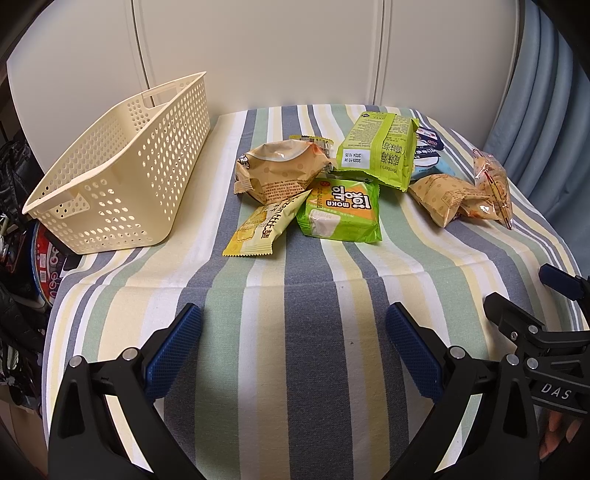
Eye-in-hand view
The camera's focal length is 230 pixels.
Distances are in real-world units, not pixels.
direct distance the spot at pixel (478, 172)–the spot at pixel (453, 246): 12.9cm
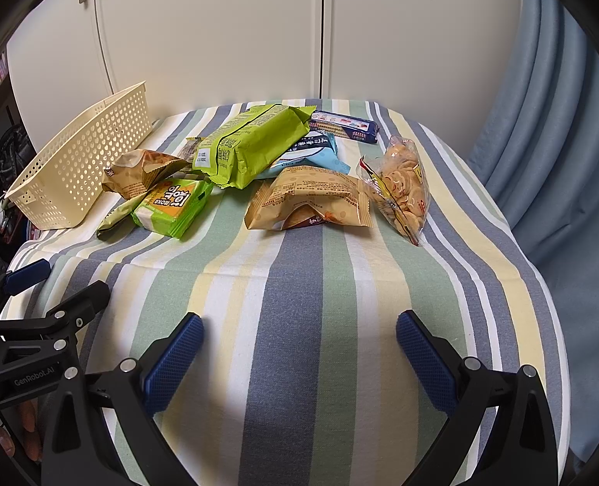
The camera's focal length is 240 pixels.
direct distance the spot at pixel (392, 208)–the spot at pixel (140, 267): 20.3cm
